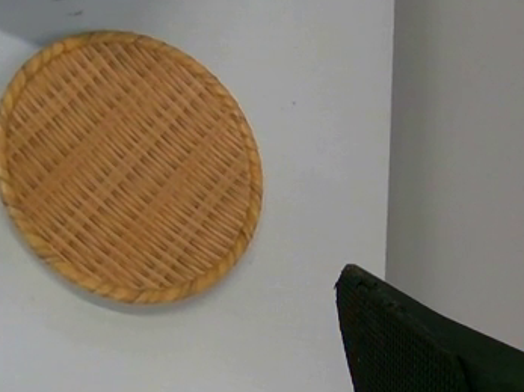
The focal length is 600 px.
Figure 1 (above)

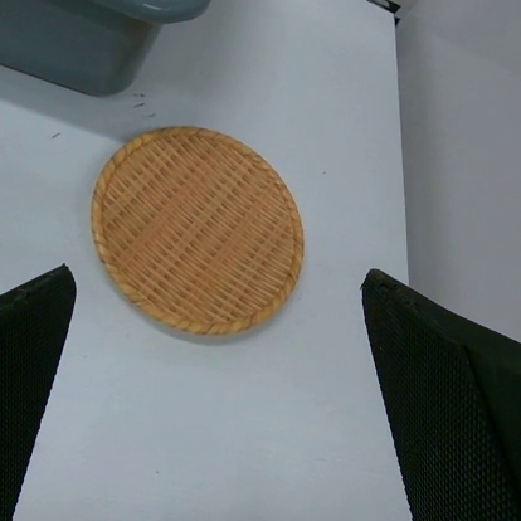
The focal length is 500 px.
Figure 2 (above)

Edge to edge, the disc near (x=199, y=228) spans 17.7cm.
